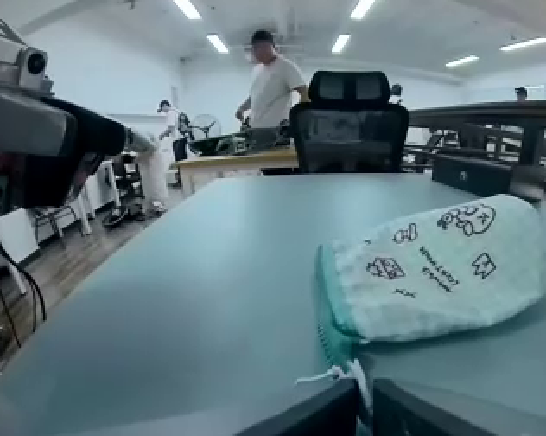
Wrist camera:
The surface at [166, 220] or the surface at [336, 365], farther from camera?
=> the surface at [166, 220]
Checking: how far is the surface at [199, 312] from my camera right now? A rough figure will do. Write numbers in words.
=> eight inches
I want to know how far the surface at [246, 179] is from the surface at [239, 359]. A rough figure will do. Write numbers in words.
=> twenty-five inches
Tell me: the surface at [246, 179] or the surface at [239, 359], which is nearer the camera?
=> the surface at [239, 359]
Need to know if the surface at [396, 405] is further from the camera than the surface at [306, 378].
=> no
